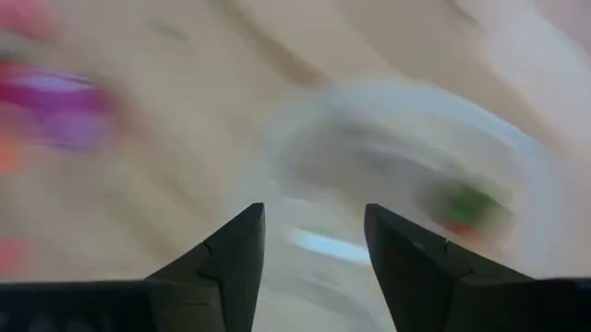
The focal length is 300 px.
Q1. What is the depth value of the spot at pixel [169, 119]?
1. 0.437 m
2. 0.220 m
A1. 2.

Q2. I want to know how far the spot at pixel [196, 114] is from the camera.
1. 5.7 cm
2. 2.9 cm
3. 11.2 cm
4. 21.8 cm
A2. 4.

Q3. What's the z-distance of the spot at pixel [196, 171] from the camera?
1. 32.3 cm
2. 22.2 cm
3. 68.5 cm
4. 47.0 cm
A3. 2.

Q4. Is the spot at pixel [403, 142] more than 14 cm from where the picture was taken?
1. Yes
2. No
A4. 1.

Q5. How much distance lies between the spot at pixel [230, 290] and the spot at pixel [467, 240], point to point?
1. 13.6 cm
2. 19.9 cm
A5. 2.

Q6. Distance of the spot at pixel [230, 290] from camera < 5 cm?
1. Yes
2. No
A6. 2.

